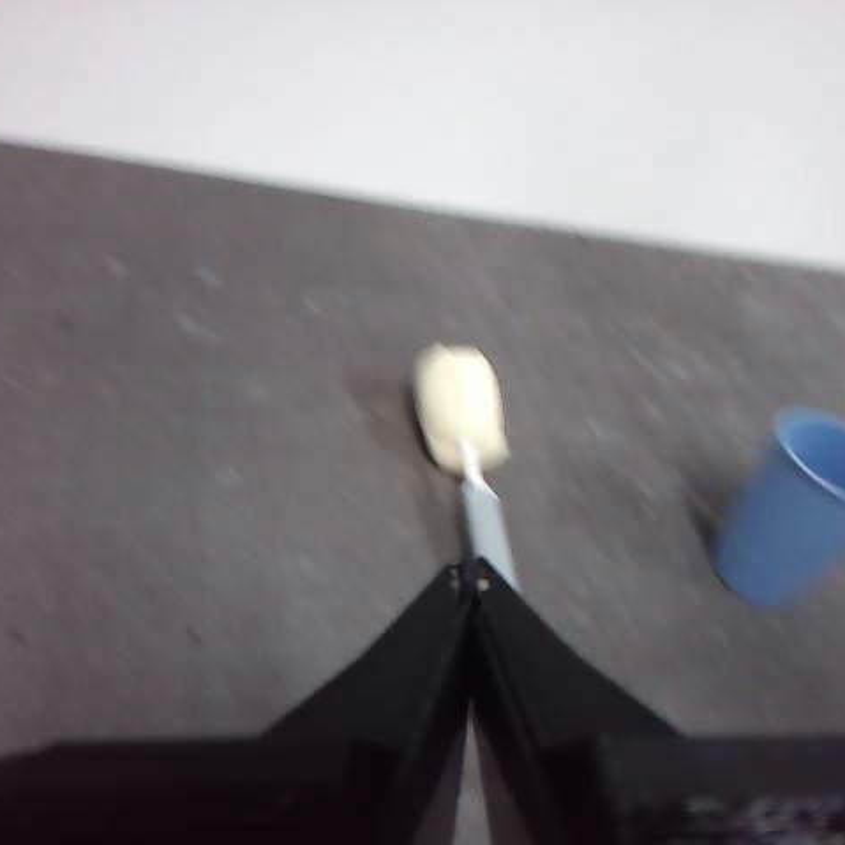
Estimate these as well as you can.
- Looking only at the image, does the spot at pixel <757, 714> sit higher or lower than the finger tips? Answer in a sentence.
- In the image, the spot at pixel <757, 714> appears lower than the finger tips.
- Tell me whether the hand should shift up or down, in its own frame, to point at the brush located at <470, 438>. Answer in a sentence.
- It's down.
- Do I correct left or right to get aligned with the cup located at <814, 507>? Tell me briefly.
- From what I can see, right.
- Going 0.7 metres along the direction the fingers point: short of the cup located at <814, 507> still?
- No
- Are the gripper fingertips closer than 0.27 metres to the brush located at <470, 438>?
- No
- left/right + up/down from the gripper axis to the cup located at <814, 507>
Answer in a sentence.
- It's 0.194 metres right and 0.131 metres down.
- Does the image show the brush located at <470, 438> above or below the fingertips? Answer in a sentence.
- In the image, the brush located at <470, 438> is above the fingertips.
